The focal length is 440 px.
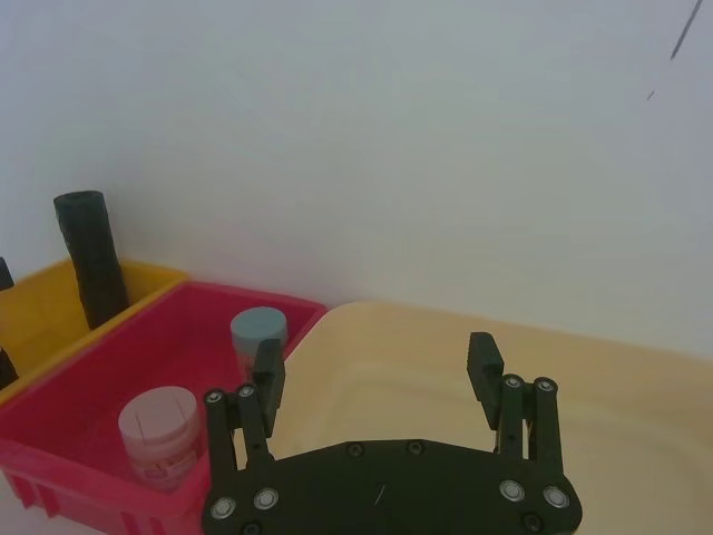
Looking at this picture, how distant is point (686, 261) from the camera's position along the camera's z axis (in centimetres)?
33.4

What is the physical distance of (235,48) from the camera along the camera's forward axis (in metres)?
0.383

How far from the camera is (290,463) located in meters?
0.111

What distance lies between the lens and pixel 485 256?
1.255 feet

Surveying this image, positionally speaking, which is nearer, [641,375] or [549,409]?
[549,409]

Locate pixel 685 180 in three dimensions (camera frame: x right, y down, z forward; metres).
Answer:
(0.237, -0.064, 0.314)

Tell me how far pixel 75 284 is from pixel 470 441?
1.616ft

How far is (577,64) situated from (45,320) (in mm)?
596

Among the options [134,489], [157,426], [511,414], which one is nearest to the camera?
[511,414]

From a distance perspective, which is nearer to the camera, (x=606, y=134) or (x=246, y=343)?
(x=606, y=134)

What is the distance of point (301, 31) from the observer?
357 millimetres

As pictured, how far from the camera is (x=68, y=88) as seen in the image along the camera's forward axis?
45.9 centimetres

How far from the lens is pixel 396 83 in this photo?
34.8 cm

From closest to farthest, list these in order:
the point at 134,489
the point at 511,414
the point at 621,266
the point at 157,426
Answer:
the point at 511,414 → the point at 134,489 → the point at 157,426 → the point at 621,266

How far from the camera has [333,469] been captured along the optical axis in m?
0.109

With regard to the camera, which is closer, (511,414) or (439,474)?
(439,474)

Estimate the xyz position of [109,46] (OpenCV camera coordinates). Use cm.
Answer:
(-24.3, -21.6, 42.3)

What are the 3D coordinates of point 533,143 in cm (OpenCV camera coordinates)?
(13.1, -9.4, 32.8)

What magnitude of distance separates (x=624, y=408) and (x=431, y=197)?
25.7 centimetres

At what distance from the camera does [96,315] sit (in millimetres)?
504

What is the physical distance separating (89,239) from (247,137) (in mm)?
210

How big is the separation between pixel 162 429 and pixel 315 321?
0.564ft

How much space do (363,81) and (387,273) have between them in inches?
6.83
